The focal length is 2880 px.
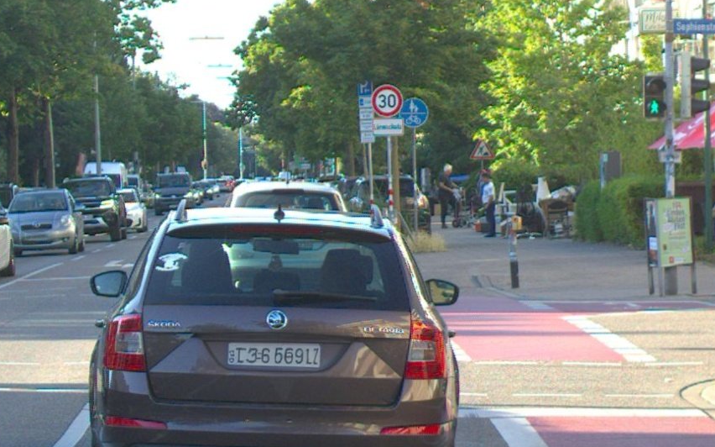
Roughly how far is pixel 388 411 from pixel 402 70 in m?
45.4

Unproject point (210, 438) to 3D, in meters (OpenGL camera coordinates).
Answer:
(-0.63, -0.92, -12.42)

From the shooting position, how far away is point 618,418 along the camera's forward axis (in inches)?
773

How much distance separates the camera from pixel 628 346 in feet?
85.1

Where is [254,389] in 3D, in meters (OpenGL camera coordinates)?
(-0.45, -0.71, -12.45)

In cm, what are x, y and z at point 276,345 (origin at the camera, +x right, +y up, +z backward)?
(-35, -52, -1244)

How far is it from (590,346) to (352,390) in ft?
45.1

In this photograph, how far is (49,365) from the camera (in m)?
23.8

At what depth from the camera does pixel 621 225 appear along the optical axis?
58.4 metres

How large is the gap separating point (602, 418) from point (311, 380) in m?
7.35

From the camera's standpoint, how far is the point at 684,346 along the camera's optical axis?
26.0 meters

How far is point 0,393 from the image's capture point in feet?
68.1

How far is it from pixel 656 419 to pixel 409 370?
24.2 feet

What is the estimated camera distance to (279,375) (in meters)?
12.3

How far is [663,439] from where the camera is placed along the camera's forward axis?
60.4 feet

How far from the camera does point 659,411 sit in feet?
66.1
